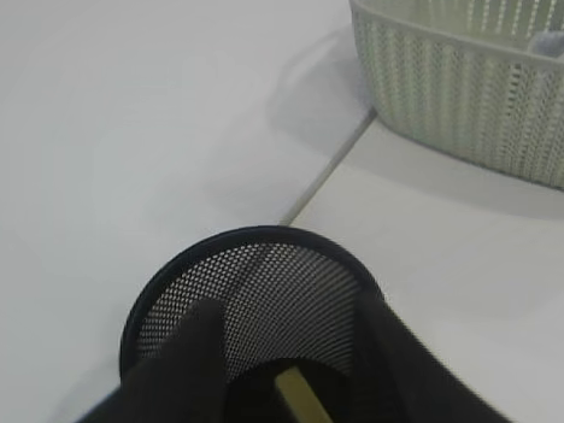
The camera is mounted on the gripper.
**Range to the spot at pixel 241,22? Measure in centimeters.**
50.1

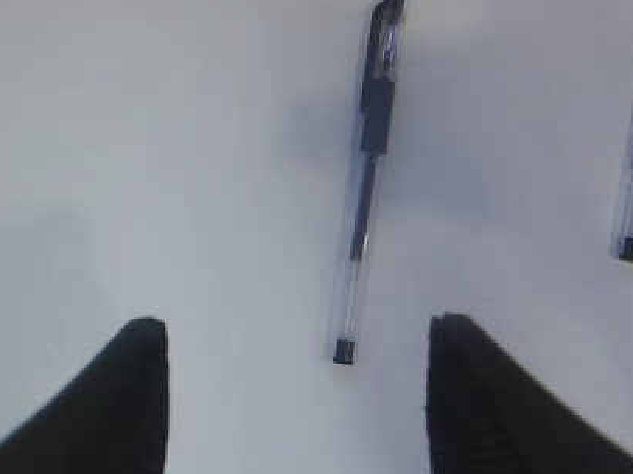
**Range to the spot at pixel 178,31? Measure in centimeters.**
31.1

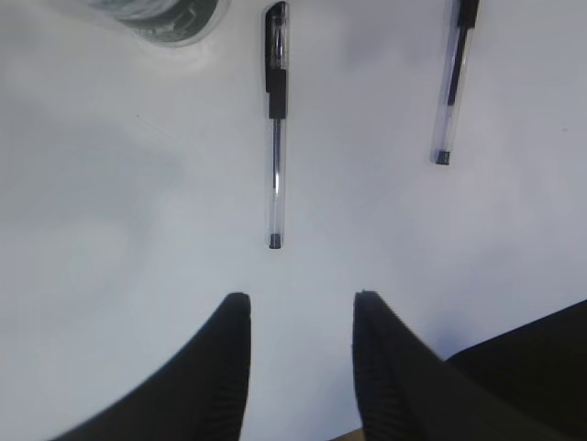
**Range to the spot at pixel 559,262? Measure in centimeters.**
29.9

